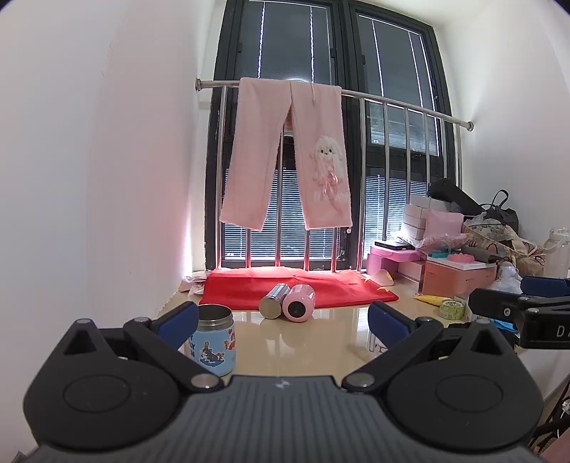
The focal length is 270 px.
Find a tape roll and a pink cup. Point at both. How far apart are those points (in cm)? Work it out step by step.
Tape roll: pixel (452, 309), depth ≈ 62.6 cm
Pink cup: pixel (299, 301), depth ≈ 65.6 cm
Gap across the image ≈ 43.6 cm
Depth gap = 65.6 − 62.6 = 3.0 cm
Distance = √(gap across the image² + depth gap²) = √(43.6² + 3.0²) = 43.7 cm
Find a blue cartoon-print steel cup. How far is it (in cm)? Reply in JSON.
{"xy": [212, 343], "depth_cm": 38.8}
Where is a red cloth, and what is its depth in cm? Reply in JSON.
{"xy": [236, 288], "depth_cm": 86.5}
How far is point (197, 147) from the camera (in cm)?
114.3
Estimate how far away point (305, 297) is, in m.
0.66
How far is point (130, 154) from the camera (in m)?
0.48
